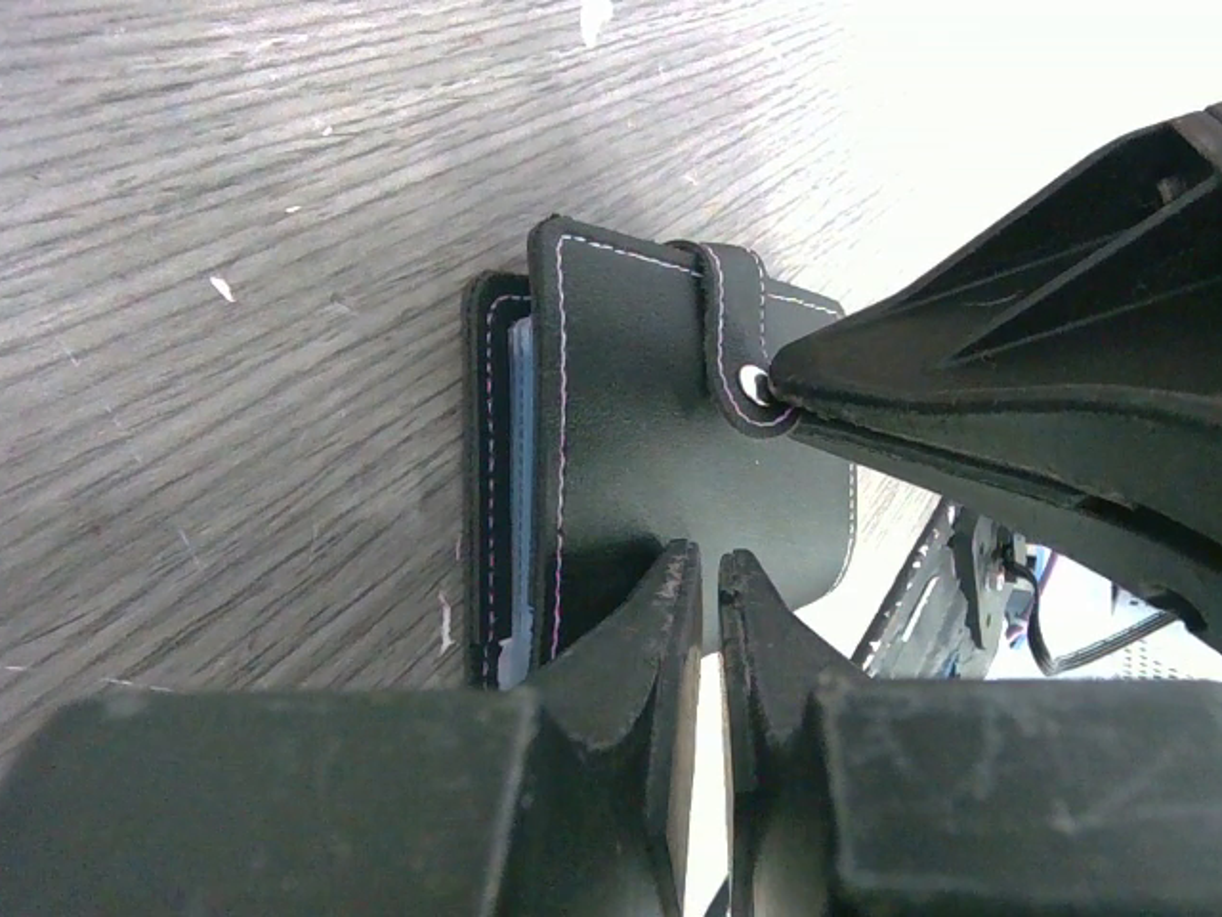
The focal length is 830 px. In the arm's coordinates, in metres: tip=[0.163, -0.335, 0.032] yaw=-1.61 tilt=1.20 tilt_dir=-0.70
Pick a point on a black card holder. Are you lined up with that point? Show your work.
Black card holder: pixel (671, 463)
Where the gripper would land if lowered straight down: (705, 562)
Error right in the image ≈ -0.006 m
Error up in the image ≈ 0.018 m
Image right, in the arm's axes = (cos(yaw), sin(yaw)) = (cos(-1.61), sin(-1.61)) = (-0.039, -0.999)
Image up, in the arm's axes = (-sin(yaw), cos(yaw)) = (0.999, -0.039)
Move = error right * image right + error up * image up = -0.006 * (-0.039, -0.999) + 0.018 * (0.999, -0.039) = (0.018, 0.005) m
New position = tip + move = (0.163, -0.335) + (0.018, 0.005) = (0.181, -0.330) m
Distance to move = sqrt(0.018^2 + 0.005^2) = 0.019 m
Lined up (within 0.02 m)? 0.019 < 0.02, so yes
